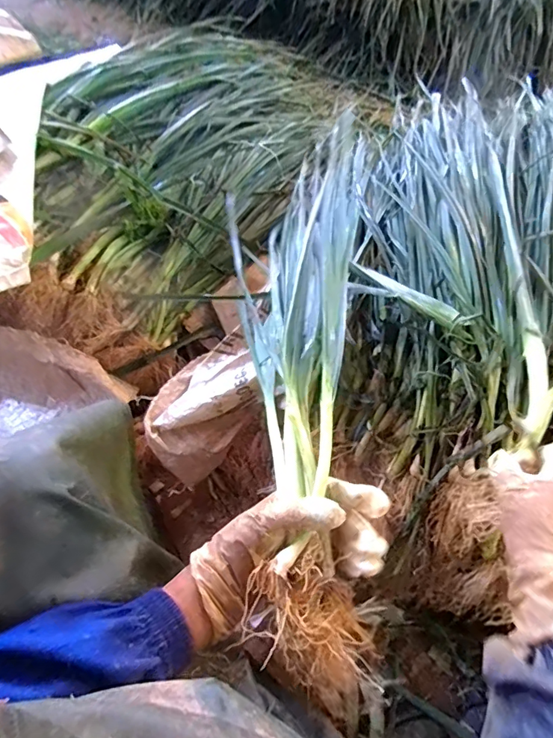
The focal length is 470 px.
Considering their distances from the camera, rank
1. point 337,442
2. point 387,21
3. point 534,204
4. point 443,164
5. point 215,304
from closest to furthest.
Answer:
1. point 337,442
2. point 534,204
3. point 443,164
4. point 215,304
5. point 387,21

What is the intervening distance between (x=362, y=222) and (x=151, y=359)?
412 millimetres

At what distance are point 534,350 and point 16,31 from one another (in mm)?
1485

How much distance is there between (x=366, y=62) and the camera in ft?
4.752

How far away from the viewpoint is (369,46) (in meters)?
1.436

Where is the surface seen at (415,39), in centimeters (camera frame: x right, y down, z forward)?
(42.0, -99.5, 142.5)

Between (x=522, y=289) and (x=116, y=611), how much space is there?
49.9 centimetres

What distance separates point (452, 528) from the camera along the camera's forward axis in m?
0.502

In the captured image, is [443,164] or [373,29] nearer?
[443,164]

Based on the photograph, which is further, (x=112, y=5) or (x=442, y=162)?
(x=112, y=5)

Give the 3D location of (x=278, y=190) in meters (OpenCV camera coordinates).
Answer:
(0.004, -0.364, 0.959)

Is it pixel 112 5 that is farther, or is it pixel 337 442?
pixel 112 5

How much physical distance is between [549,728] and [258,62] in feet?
4.084

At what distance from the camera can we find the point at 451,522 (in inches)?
19.67

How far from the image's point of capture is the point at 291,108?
117.4cm

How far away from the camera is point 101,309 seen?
780 millimetres

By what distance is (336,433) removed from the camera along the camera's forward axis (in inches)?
23.58

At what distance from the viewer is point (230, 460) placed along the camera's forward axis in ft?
2.542

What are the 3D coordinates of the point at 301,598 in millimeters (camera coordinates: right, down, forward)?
(19, 179, 362)

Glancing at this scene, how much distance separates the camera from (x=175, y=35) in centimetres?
106.8

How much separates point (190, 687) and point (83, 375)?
0.559 meters

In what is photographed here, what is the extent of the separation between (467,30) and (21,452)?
5.618ft

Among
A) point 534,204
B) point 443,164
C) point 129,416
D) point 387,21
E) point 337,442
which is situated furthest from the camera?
point 387,21
